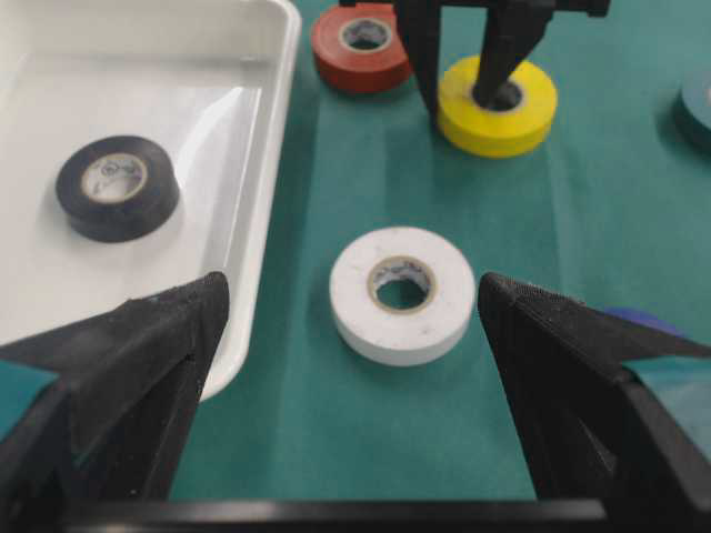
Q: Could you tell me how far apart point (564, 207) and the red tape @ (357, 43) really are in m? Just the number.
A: 0.18
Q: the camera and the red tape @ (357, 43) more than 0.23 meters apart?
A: Yes.
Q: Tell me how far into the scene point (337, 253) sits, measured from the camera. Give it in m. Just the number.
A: 0.41
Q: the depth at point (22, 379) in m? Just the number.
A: 0.09
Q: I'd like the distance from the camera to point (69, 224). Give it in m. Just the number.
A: 0.42
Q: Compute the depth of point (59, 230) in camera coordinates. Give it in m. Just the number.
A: 0.42
